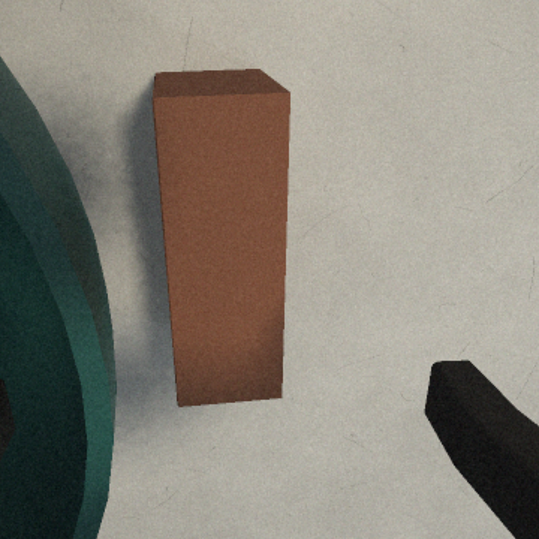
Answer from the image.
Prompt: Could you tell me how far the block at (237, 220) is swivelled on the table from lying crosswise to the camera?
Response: 89 deg

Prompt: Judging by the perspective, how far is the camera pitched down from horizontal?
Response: 62 deg

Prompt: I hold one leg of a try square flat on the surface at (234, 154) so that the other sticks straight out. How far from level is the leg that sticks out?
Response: 90 deg

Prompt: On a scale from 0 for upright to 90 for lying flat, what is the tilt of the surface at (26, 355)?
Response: 33 deg

